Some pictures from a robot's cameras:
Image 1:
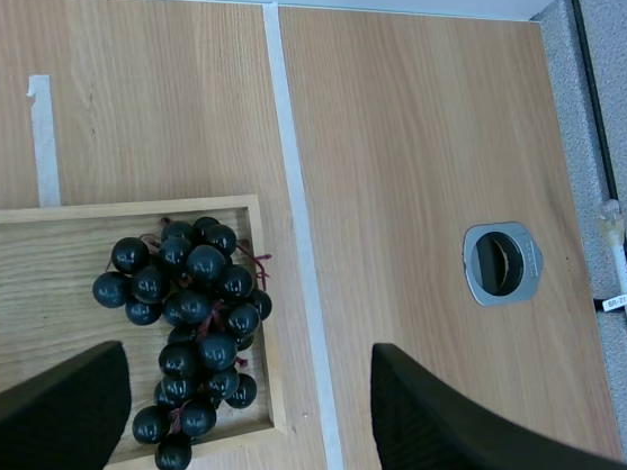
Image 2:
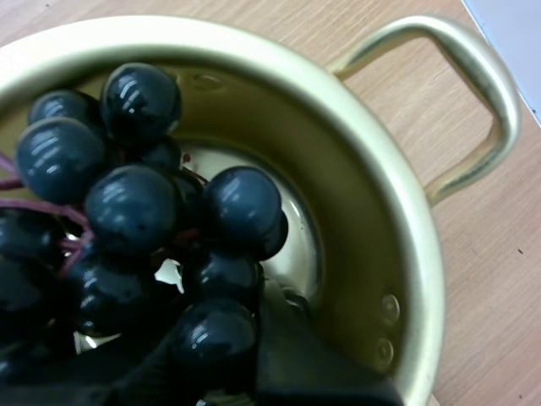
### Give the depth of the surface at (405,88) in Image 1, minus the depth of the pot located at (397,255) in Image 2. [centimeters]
26.4 cm

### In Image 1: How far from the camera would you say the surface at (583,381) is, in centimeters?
39.0 cm

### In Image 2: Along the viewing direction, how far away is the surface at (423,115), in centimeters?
17.8 cm

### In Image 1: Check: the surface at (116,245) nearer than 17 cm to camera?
no

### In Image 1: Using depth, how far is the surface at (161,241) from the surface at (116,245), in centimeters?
2.9 cm

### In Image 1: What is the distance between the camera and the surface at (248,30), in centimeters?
32.9 cm

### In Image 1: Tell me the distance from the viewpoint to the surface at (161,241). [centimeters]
26.3 cm

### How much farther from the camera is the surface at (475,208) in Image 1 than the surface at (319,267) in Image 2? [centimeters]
21.3 cm

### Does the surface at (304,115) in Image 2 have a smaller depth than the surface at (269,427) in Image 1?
yes

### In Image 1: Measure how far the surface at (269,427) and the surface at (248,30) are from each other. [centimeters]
28.4 cm

